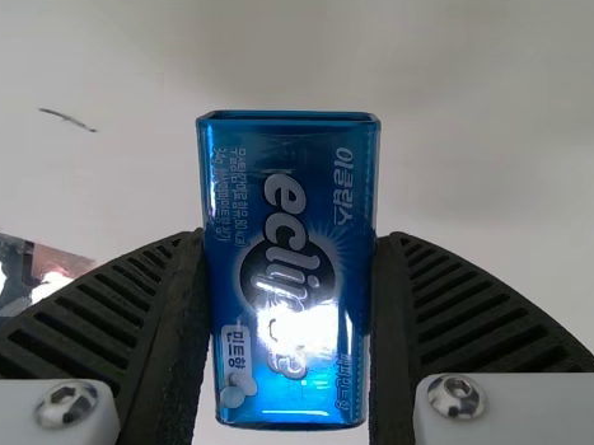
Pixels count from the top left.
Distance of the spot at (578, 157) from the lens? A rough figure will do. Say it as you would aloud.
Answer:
Eighteen centimetres
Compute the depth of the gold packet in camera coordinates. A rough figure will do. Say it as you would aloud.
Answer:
Not found
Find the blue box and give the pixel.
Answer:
(289, 272)
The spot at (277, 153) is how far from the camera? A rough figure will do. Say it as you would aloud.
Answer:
Ten centimetres
